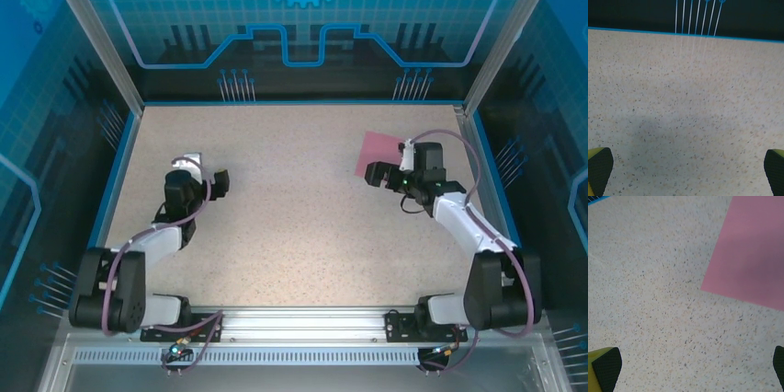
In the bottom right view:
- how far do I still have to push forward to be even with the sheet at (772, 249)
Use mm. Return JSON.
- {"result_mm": 163}
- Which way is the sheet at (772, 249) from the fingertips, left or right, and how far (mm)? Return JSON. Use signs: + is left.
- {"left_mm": -107}
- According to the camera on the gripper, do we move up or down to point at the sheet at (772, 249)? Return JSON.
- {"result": "up"}
